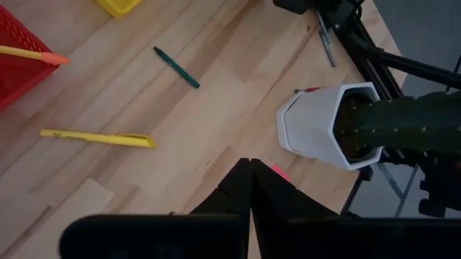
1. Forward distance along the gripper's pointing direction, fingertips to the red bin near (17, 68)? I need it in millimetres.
177
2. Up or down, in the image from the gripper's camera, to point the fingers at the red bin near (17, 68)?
up
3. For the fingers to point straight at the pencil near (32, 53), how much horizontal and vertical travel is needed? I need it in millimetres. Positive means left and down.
(+211, -50)
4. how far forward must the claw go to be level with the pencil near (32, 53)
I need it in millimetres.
147
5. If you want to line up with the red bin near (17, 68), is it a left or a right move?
left
